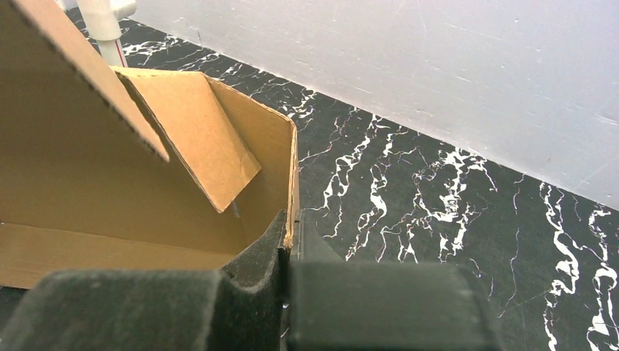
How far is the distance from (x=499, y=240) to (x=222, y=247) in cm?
31.3

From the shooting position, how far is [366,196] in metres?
0.396

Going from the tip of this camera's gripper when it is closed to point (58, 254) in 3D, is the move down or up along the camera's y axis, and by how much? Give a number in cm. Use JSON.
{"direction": "down", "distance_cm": 5.1}

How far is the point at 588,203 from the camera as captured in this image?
42.7 cm

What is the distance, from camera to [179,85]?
0.163 metres

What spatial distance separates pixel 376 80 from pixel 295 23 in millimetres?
158

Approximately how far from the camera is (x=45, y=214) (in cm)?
28.0

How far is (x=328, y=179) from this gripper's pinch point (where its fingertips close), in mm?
263

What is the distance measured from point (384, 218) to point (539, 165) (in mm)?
259

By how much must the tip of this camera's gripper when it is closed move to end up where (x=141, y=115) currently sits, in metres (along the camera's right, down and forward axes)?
(-0.075, -0.049, 0.005)

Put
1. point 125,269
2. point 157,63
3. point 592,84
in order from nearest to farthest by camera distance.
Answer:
point 125,269 → point 592,84 → point 157,63

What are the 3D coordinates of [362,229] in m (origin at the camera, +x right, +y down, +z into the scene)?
(0.060, 0.057, 0.361)

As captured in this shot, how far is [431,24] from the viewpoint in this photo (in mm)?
415

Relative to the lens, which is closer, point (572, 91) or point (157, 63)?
point (572, 91)

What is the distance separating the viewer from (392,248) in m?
0.347

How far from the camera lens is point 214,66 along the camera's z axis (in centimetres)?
57.9

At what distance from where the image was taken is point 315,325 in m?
0.030

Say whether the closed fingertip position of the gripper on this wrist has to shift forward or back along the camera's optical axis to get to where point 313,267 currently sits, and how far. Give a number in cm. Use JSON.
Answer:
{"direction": "back", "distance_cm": 11.5}

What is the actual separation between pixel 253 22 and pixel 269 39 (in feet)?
0.128

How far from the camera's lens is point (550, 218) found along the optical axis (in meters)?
0.401

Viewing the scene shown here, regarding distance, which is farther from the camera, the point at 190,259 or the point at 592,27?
the point at 592,27

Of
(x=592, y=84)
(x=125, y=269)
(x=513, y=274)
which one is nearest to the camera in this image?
(x=125, y=269)

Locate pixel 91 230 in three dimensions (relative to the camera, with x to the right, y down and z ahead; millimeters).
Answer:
(-200, 48, 288)

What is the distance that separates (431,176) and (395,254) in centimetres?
14.3

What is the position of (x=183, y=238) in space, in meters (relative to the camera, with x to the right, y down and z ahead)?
(-0.113, 0.054, 0.282)

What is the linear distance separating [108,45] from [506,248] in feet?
1.729

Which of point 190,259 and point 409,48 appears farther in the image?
point 409,48
